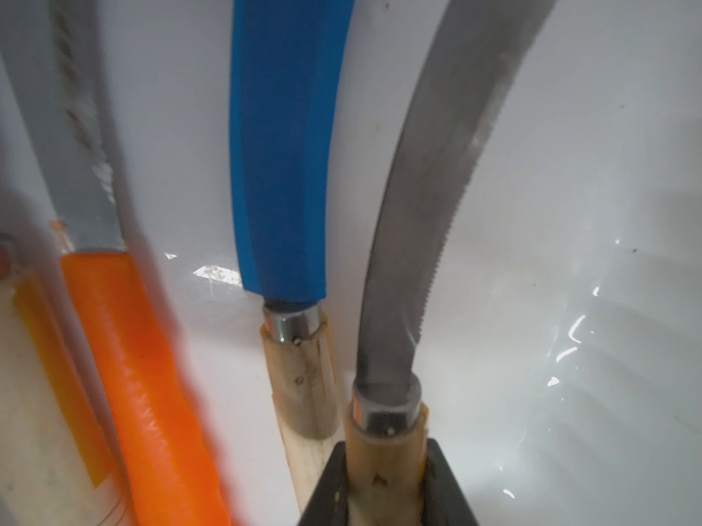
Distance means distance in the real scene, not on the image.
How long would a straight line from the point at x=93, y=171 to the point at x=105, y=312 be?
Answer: 0.035 meters
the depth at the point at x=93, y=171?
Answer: 0.077 meters
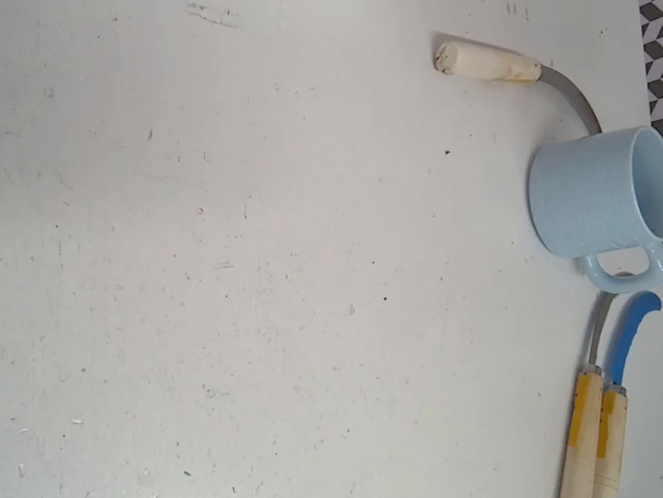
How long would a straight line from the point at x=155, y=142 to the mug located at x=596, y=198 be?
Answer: 0.365 meters
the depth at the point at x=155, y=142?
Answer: 0.292 meters
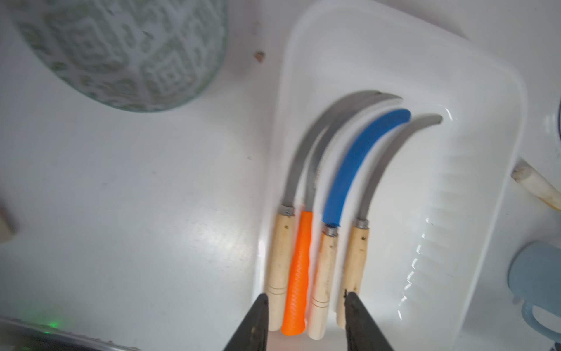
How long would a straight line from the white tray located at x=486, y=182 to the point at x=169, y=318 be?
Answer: 0.386 meters
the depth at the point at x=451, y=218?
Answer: 0.246 meters
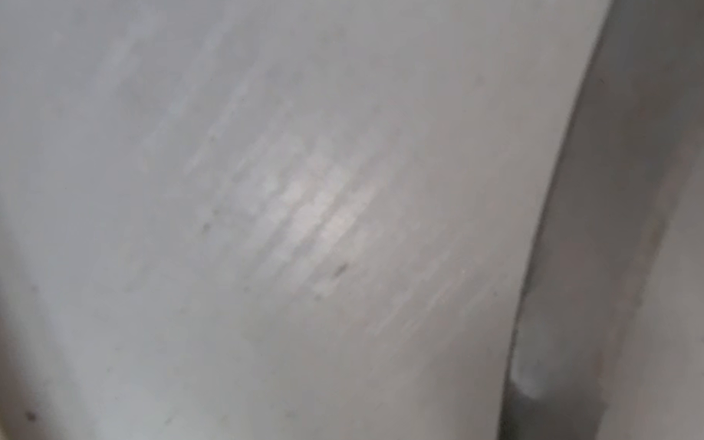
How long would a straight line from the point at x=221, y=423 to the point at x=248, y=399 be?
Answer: 0.006 meters
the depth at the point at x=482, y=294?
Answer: 0.069 meters
